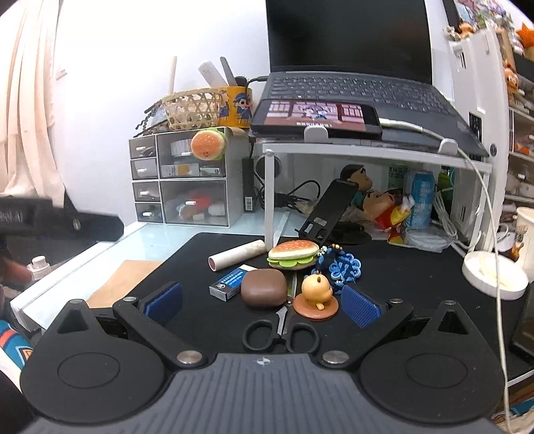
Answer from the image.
In the picture, if the white tube slid a little to the right, would the sideways gap between the white tube and the blue knot charm widen?
no
When handing tools across in bottom-to-top image order, which of the toy burger or the phone passes over first?
the toy burger
